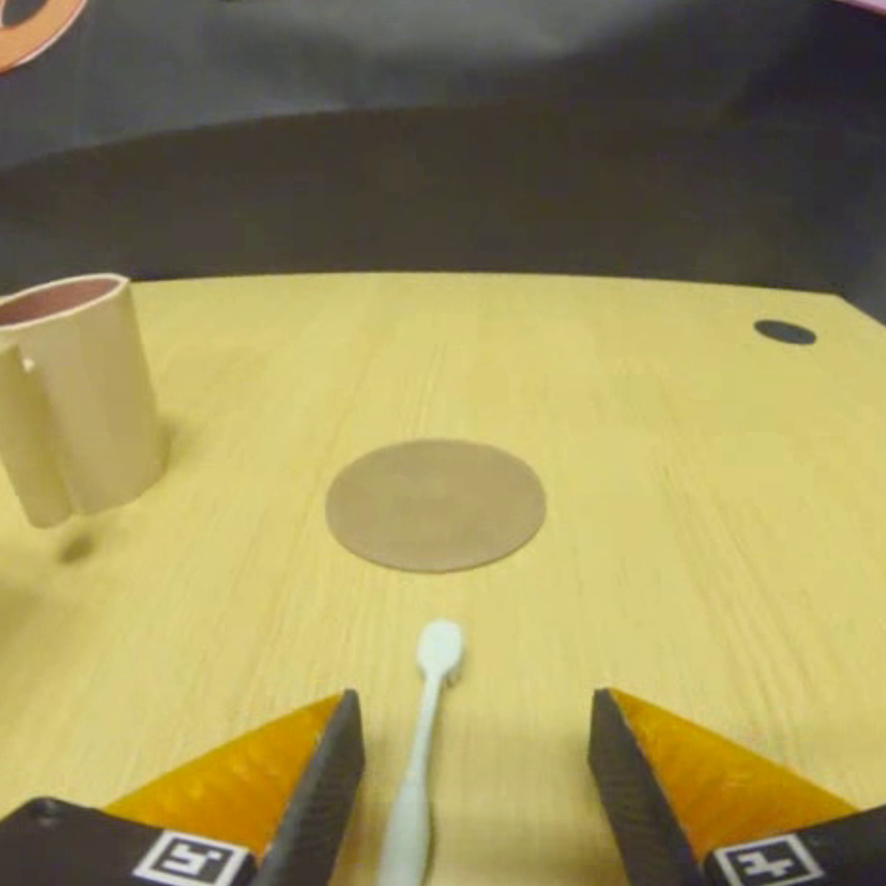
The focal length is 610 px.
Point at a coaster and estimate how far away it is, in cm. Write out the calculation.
Position in the image: (440, 503)
Edge pixels: (327, 506), (543, 506)
Apparent size = 543 - 327 = 216 px
True size ≈ 9.5 cm
Distance from the camera = focal length × true size / apparent size = 610 × 9.5 / 216 = 26.8 cm
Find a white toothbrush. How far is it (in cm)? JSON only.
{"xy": [440, 632], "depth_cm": 19.1}
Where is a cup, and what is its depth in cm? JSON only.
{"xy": [58, 356], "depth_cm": 20.5}
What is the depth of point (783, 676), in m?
0.180
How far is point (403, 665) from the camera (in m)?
0.188
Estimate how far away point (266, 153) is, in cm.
51.9
